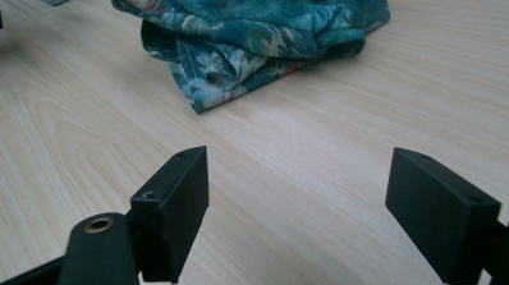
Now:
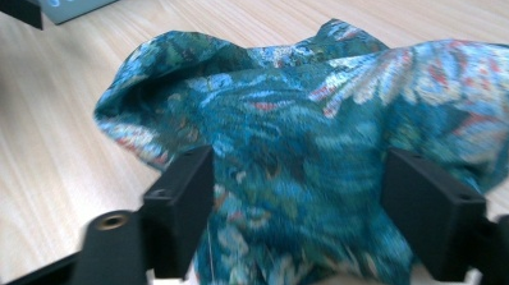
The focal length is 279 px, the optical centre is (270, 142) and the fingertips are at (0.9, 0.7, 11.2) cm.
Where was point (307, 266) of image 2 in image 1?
[258, 62]
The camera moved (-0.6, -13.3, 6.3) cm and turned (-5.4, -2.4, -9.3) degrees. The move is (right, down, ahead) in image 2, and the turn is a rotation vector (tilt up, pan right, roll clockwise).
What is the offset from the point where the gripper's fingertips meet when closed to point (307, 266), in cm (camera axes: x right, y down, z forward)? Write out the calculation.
Same point in image 1: (258, 62)
Lens distortion: small
With the camera's turn undone = (258, 62) rotated by (5.4, 2.4, 9.3) degrees = (285, 33)
Parallax in y = 33 - 266 = -233 px
Pixels from centre = 33 - 142 = -109 px
Depth = (focal length × move down - pixels from centre × move ahead) / parallax = (279 × (-13.3) - (-109) × 6.3) / (-233) = (-3710.7 - (-686.7)) / (-233) = -3024 / (-233) = 13.0 cm
Right of the camera = (x - centre x) × depth / focal length = (307 - 270) × 13.0 / 279 = 1.7 cm
Down from the camera = (y - centre y) × depth / focal length = (266 - 142) × 13.0 / 279 = 5.8 cm
Offset = (right, down, depth) - fingertips = (1.7, 5.8, 13.0) - (0.9, 0.7, 11.2) = (0.8, 5.1, 1.8) cm
Between the fingers? no
